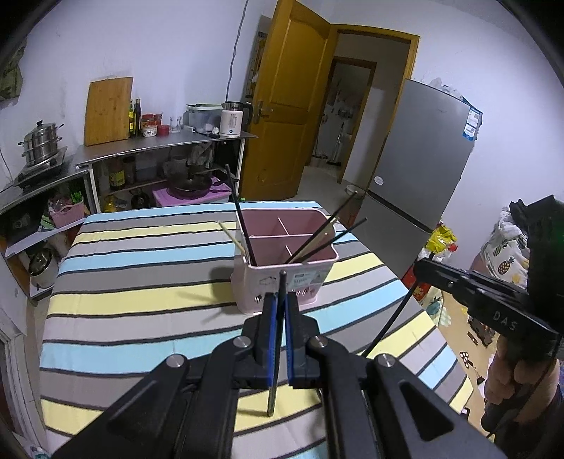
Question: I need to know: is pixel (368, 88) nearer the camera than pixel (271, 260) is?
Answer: nope

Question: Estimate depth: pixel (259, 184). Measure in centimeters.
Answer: ~187.9 cm

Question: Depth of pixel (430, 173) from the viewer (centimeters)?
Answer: ~93.3 cm

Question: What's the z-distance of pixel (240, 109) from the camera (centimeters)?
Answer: ~120.7 cm

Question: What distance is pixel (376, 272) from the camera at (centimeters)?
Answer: ~47.3 cm

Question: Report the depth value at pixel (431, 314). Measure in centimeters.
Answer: ~80.5 cm

